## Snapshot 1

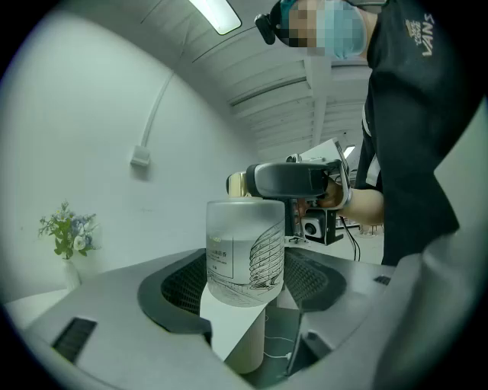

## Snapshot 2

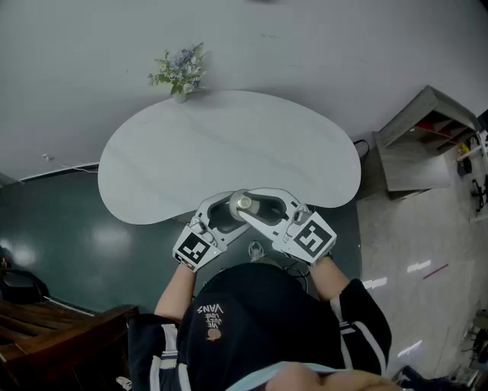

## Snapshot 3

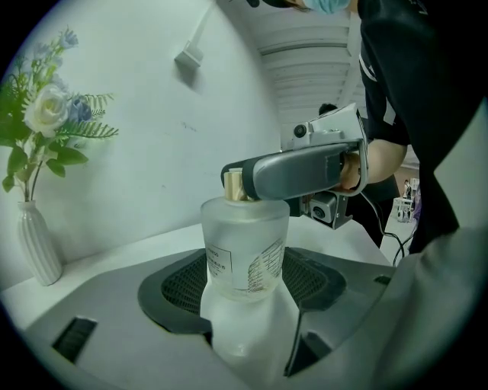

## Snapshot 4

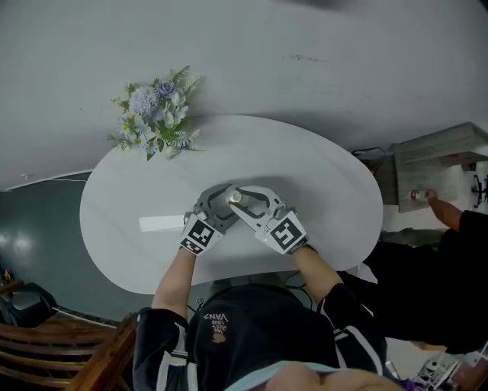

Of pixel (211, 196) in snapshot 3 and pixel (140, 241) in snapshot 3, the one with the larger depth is pixel (211, 196) in snapshot 3.
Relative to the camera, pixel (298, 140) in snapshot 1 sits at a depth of 106.9 in.
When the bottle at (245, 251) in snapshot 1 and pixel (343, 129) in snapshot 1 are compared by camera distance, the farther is pixel (343, 129) in snapshot 1.
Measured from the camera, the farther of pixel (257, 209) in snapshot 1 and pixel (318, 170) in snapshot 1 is pixel (318, 170) in snapshot 1.
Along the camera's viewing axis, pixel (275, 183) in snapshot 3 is 2.4 in out.
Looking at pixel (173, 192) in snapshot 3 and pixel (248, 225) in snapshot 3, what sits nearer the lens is pixel (248, 225) in snapshot 3.
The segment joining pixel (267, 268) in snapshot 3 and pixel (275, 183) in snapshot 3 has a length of 2.3 in.
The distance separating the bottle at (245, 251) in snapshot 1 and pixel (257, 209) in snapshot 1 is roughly 1.1 in.
